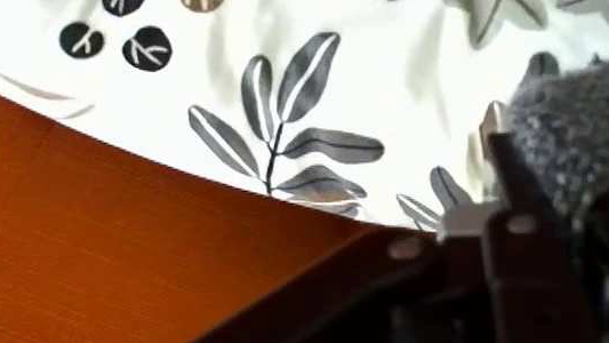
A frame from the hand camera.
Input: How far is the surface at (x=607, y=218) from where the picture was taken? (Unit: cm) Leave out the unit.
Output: 12.8
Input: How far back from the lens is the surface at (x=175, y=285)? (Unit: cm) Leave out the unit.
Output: 47.2
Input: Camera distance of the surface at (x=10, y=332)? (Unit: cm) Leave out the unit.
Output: 44.8
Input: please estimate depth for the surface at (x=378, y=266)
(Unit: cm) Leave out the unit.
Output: 11.6
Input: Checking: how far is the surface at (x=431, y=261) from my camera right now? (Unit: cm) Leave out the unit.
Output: 11.9
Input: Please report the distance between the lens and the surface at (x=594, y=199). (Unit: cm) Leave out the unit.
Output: 13.7
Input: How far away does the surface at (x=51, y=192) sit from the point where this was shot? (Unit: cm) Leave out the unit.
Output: 47.9
